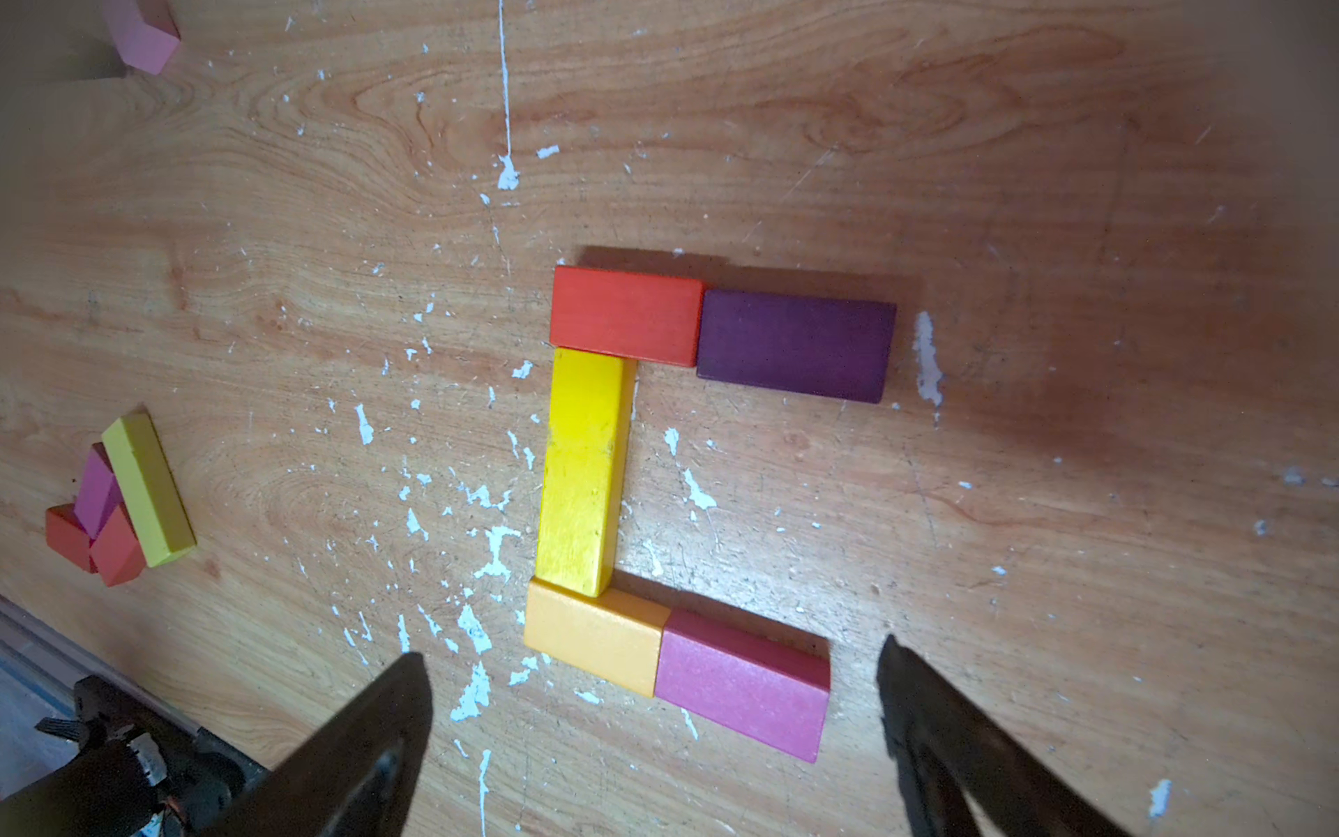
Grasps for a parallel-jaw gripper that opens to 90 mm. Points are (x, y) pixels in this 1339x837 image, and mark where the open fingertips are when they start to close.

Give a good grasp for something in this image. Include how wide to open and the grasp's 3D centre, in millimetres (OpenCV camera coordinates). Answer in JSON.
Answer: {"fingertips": [[537, 457], [649, 485]], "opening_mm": 52, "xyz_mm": [-27, 24, 194]}

